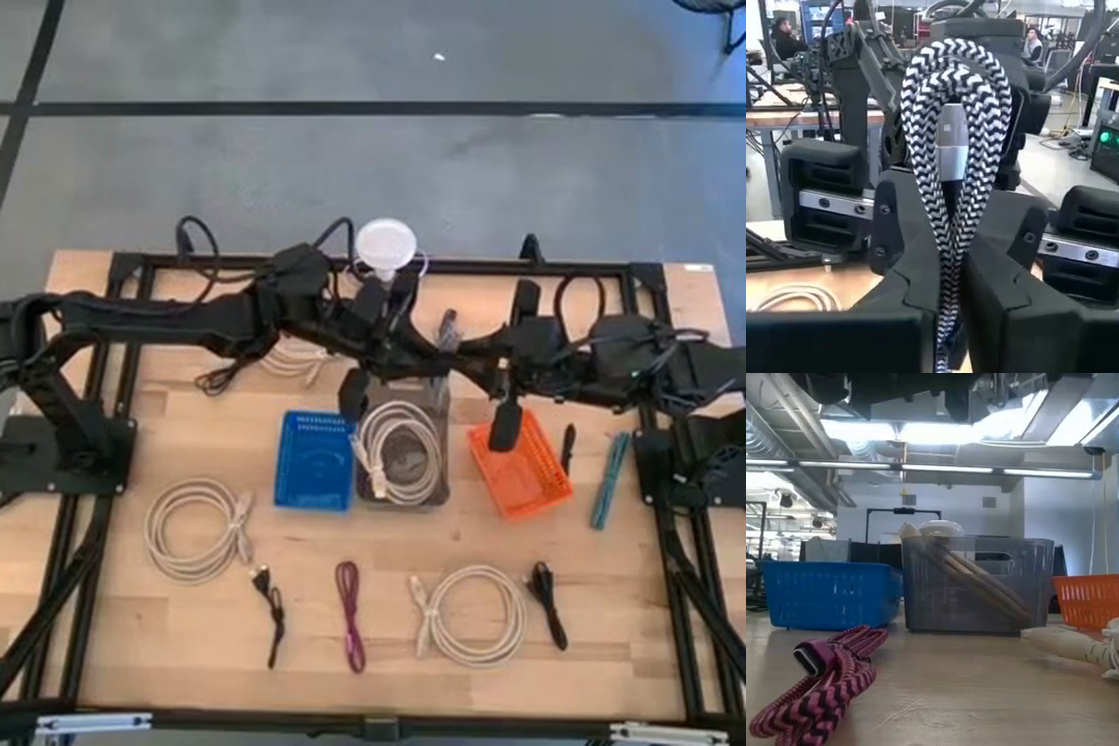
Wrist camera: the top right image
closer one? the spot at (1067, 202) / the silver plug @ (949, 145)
The silver plug @ (949, 145)
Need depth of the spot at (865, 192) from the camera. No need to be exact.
8 inches
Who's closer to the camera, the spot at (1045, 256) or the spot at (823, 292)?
The spot at (1045, 256)
